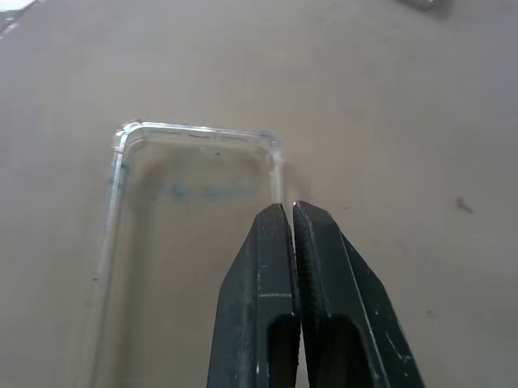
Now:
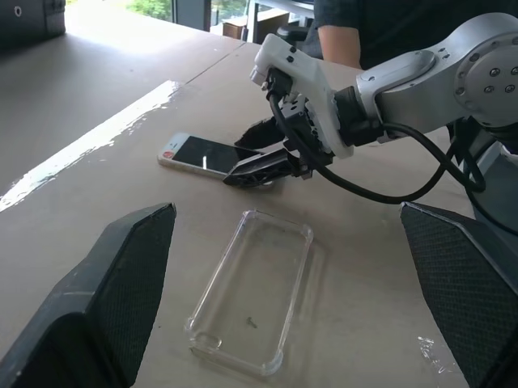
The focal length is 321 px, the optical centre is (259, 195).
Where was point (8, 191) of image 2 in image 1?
out of view
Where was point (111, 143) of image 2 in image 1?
out of view
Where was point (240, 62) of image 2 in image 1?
out of view
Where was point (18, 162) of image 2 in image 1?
out of view
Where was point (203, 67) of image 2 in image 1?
out of view
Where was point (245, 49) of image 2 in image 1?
out of view
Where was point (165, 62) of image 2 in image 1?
out of view
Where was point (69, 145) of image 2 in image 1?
out of view
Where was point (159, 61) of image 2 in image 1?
out of view
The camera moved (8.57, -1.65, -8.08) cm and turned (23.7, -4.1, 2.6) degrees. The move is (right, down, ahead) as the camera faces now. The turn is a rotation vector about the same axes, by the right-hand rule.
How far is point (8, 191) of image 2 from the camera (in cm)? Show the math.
Match in image 1: out of view, so can't triangulate
Depth by eye ≈ 24.6 cm
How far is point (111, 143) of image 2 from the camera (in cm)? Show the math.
Match in image 1: out of view, so can't triangulate
Depth by eye ≈ 31.5 cm
